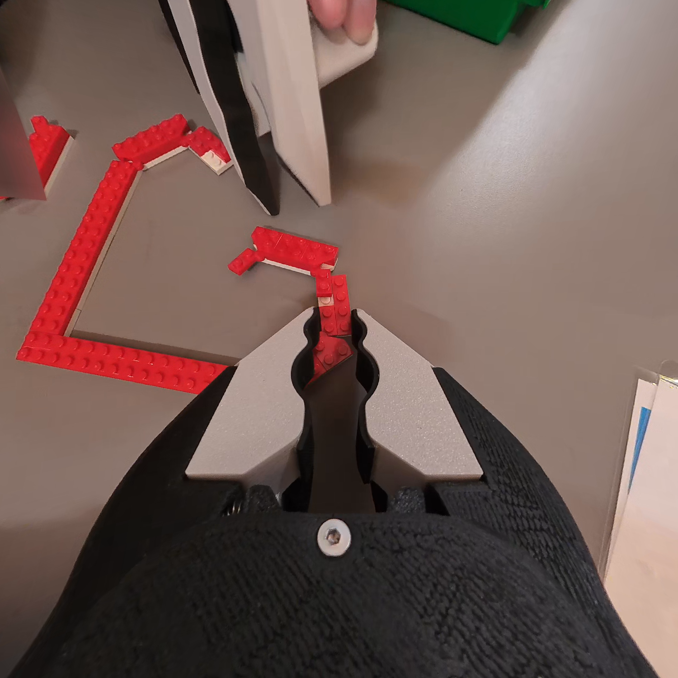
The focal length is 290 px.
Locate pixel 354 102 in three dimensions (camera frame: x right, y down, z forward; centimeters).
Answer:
(1.0, -16.1, 19.6)

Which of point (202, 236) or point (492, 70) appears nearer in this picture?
point (202, 236)

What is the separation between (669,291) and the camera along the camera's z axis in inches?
6.14

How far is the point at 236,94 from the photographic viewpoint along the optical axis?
0.139 metres

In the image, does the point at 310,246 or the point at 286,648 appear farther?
the point at 310,246

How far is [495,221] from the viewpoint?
0.169 m

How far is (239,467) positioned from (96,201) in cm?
19.5

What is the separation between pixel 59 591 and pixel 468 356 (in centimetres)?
21.4

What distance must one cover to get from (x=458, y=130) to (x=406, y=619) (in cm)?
23.9

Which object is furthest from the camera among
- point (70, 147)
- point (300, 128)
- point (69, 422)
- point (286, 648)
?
point (70, 147)

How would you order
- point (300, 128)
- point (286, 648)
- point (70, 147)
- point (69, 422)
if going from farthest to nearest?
point (70, 147) → point (69, 422) → point (300, 128) → point (286, 648)

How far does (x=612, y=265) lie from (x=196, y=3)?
0.235 m

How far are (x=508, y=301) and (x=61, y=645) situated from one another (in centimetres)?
18.6

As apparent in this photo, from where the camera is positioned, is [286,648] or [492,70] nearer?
[286,648]

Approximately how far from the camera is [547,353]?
0.149 m

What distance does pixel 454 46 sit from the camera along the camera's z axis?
208 millimetres

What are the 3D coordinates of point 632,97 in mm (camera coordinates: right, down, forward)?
(195, -160, 192)

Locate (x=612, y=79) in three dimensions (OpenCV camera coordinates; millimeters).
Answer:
(185, -176, 196)

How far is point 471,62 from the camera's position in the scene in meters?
0.203

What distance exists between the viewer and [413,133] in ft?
0.616

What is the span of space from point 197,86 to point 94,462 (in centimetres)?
19.4

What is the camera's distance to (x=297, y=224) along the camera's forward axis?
0.171m

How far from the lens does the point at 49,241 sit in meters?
0.171
